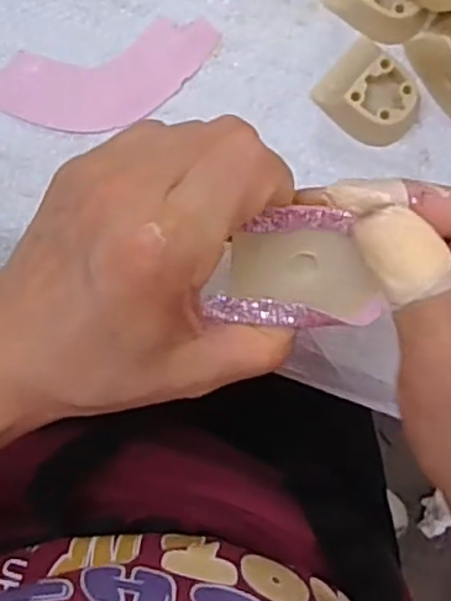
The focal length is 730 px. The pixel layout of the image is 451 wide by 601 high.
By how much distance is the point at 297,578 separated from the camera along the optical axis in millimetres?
298

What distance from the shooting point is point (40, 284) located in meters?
0.225

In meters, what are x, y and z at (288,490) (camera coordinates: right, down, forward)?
(0.038, 0.116, 0.458)

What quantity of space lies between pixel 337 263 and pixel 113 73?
0.175 m

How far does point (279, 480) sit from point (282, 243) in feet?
0.853

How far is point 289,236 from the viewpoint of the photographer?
0.242 m

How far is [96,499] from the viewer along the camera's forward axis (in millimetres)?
366

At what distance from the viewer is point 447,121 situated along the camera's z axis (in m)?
0.372

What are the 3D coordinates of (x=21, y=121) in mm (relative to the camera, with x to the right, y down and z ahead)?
(-101, -89, 348)

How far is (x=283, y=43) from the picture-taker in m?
0.361

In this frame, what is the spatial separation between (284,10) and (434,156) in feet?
0.346

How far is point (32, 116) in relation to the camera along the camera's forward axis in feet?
1.140

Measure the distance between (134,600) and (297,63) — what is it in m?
0.257

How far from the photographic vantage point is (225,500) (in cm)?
40.0

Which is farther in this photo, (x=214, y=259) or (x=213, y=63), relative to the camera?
(x=213, y=63)

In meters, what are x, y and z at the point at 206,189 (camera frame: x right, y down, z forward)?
(-0.006, -0.032, 0.206)

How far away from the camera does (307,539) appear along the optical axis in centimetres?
40.2

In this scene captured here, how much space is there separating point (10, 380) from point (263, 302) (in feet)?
0.290

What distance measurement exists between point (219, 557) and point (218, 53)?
0.234 m
